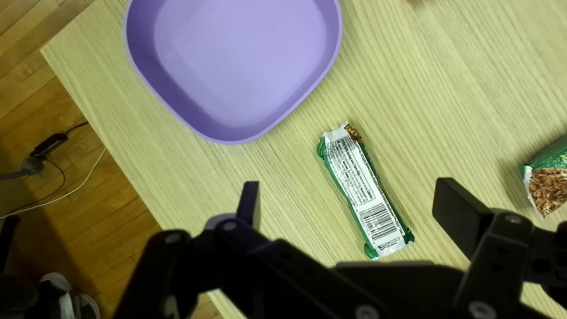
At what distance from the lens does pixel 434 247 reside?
326mm

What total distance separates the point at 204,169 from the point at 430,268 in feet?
0.95

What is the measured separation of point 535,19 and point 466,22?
56 millimetres

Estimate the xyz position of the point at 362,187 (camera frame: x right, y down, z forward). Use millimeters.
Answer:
(71, 29, 301)

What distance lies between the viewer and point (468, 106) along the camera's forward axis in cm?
30.1

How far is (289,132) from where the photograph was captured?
33.0cm

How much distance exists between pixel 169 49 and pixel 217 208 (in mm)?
175

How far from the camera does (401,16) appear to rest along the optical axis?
29.8 centimetres

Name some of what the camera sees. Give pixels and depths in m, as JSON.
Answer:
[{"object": "shallow purple dish", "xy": [243, 57], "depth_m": 0.323}, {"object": "green-and-white wrapped bar", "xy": [363, 190], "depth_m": 0.301}]

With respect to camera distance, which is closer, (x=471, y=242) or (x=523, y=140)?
(x=471, y=242)

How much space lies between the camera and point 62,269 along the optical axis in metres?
1.27

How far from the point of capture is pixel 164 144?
35.2cm

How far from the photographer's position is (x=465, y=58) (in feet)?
0.97

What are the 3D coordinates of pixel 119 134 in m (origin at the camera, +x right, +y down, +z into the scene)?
(-0.185, -0.023, 0.358)

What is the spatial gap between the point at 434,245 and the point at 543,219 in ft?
0.33

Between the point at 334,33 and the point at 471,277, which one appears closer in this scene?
the point at 471,277

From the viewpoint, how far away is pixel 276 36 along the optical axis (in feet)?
1.03

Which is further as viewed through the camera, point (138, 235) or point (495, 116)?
point (138, 235)
